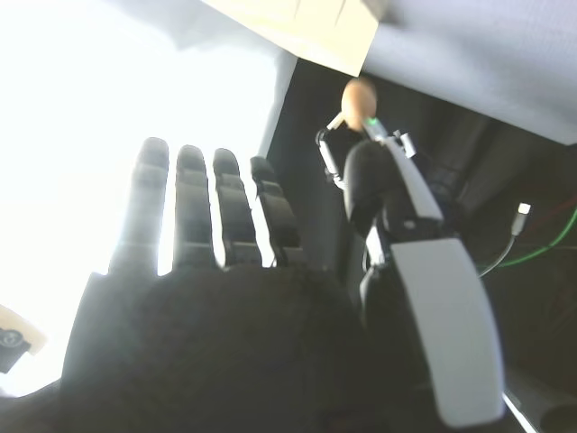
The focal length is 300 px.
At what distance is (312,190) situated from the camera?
112.7 centimetres

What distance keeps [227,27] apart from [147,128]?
320 millimetres

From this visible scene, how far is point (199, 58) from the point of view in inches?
27.97

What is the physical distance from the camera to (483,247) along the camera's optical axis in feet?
3.320

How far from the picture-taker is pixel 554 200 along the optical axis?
2.902ft

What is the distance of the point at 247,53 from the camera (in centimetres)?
80.2

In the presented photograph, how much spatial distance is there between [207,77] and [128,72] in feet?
0.639

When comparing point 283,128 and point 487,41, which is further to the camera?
point 283,128

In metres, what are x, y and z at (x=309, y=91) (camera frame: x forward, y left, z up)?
(1.033, -0.041, 0.505)

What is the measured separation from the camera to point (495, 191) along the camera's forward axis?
3.163ft

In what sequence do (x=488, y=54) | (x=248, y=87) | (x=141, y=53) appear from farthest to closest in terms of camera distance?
(x=248, y=87)
(x=141, y=53)
(x=488, y=54)

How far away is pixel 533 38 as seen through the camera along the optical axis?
329 mm

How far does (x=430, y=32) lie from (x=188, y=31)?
1.703 feet

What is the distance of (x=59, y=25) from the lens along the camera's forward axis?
1.646 feet

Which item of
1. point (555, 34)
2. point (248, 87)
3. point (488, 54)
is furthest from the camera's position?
point (248, 87)

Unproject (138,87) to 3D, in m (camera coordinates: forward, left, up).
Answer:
(0.639, 0.345, 0.325)

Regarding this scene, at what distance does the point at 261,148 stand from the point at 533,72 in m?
0.734

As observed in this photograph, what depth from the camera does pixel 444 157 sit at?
102.3cm

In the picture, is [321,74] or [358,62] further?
[321,74]

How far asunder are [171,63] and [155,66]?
0.040 m

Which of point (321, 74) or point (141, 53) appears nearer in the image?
point (141, 53)

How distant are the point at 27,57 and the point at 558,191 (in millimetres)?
1314

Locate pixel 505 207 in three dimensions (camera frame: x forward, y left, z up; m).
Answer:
(0.959, -0.671, 0.097)
